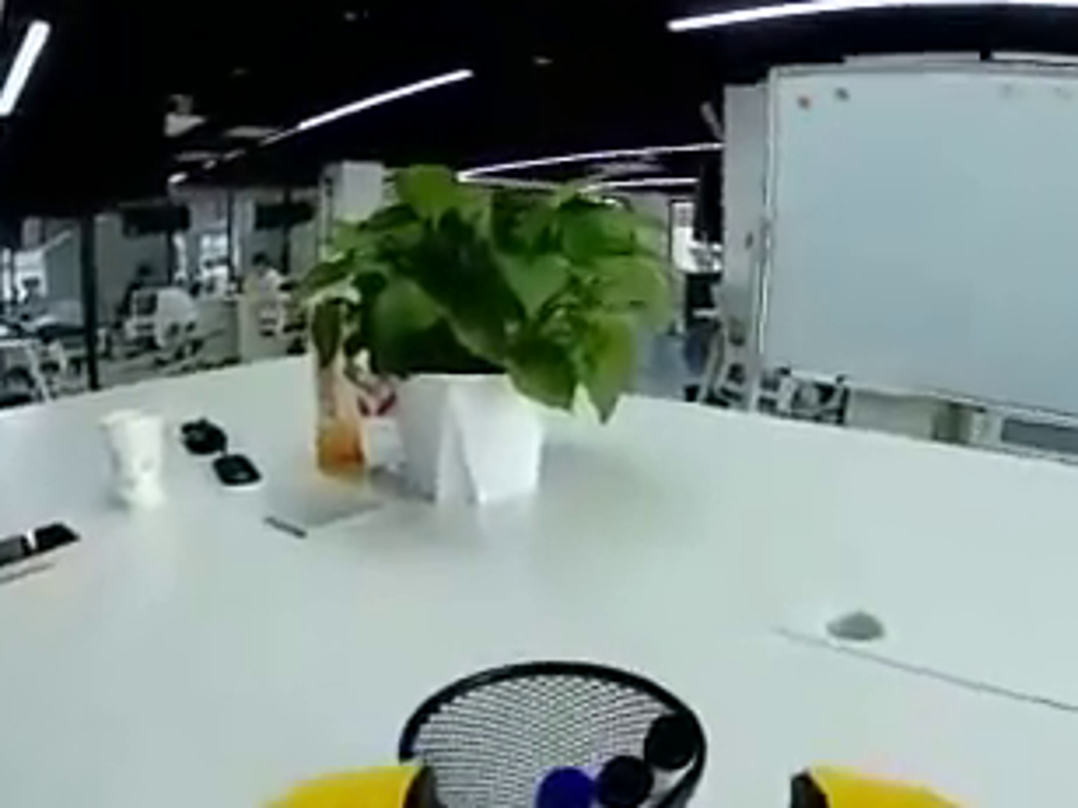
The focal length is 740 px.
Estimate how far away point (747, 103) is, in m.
4.714
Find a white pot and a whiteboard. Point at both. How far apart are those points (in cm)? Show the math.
White pot: pixel (474, 431), depth ≈ 68.4 cm
Whiteboard: pixel (964, 211), depth ≈ 107.9 cm
Difference in the image plane ≈ 83.6 cm
Depth difference = 107.9 − 68.4 = 39.5 cm
Straight-line distance = √(difference in the image plane² + depth difference²) = √(83.6² + 39.5²) = 92.5 cm
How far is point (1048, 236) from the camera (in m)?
0.990
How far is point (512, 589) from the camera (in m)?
0.531
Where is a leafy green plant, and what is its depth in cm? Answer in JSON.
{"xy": [537, 288], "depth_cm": 59.4}
